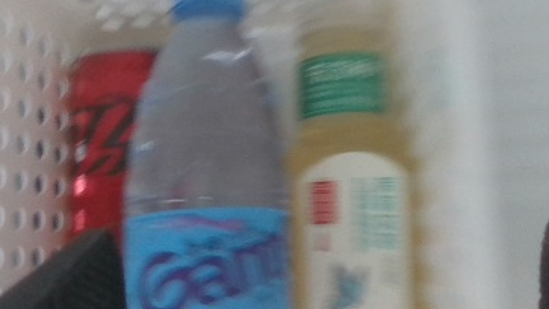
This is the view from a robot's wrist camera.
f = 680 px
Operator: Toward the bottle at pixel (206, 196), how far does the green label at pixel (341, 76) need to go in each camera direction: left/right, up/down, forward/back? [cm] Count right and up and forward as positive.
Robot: -4.9, -4.3, -4.0
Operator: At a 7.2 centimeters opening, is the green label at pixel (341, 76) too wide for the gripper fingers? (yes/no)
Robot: no
